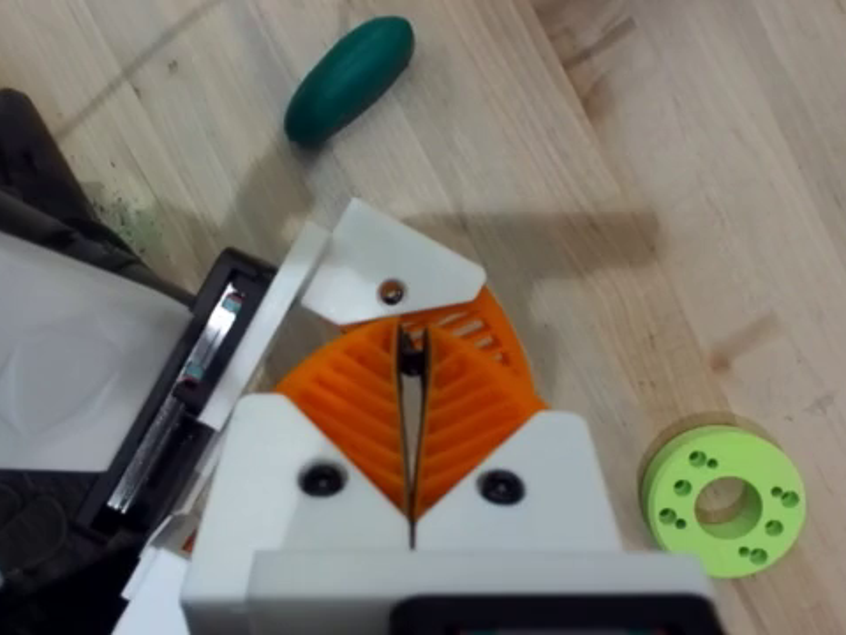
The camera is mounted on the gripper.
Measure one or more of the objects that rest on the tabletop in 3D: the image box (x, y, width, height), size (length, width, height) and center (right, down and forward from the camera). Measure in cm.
lime green ring: [640, 425, 165, 154], [9.0, 7.8, 1.9], [16.8, 10.1, 37.5] cm

